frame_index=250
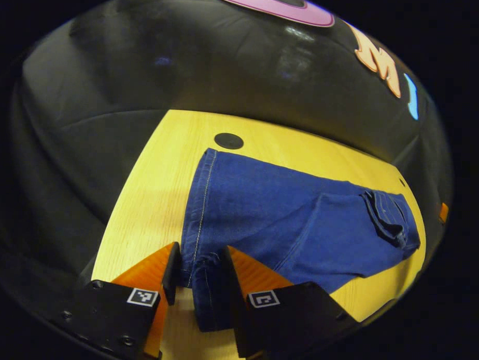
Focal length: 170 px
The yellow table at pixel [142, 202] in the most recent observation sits 6.1 in from the camera.
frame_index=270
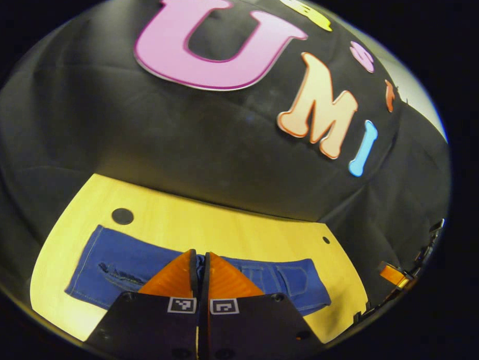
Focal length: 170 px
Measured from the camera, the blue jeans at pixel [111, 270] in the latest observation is 7.1 in away.
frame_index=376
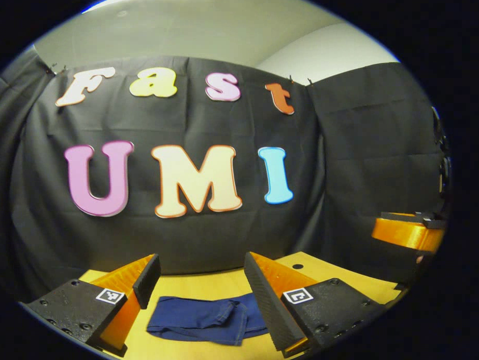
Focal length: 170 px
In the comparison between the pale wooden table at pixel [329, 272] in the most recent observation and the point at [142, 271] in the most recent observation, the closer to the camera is the point at [142, 271] in the most recent observation.
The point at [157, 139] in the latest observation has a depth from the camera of 21.8 in.
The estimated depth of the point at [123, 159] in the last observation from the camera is 18.6 in.
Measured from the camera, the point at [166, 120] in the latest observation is 22.9 in away.
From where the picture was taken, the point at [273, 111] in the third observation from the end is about 14.7 in away.
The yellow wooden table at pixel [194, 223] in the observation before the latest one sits 15.9 in from the camera.
